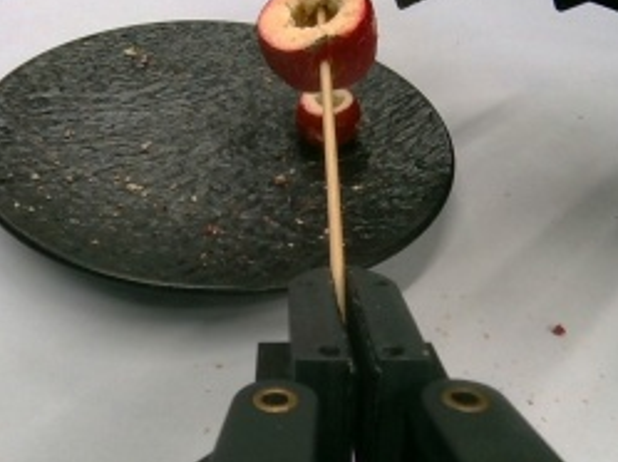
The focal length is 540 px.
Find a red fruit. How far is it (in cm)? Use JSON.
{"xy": [299, 40], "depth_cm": 17.8}
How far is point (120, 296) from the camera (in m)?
0.197
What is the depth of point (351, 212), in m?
0.219
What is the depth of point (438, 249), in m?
0.231
